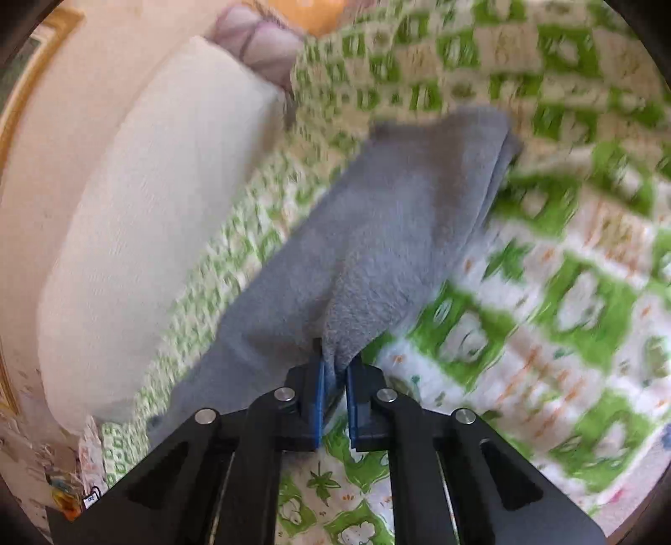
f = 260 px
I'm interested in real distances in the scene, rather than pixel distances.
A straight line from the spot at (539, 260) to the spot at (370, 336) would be 83 millimetres long.
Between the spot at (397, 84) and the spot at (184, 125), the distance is 421 millimetres.
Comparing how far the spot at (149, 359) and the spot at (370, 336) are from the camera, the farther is the spot at (149, 359).
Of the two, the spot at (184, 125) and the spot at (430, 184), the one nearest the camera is the spot at (430, 184).
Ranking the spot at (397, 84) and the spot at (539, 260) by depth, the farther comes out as the spot at (397, 84).
